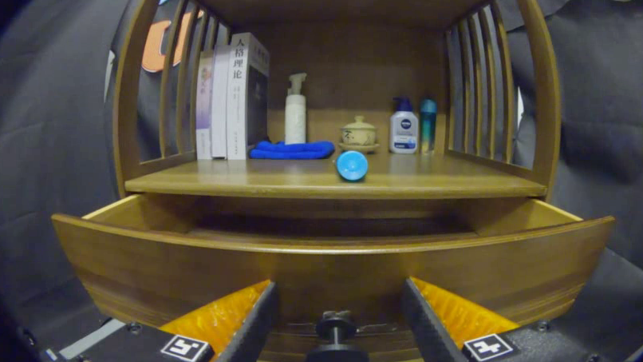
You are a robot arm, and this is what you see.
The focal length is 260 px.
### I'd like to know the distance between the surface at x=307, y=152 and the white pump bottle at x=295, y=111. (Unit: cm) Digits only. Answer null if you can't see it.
14

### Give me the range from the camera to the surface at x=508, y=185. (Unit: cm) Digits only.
23

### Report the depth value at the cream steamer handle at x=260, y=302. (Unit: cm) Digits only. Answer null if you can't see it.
null

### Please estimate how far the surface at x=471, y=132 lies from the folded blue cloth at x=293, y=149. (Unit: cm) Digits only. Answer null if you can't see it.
35

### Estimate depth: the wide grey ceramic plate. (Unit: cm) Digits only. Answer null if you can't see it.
null

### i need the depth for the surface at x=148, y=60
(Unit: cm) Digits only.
77

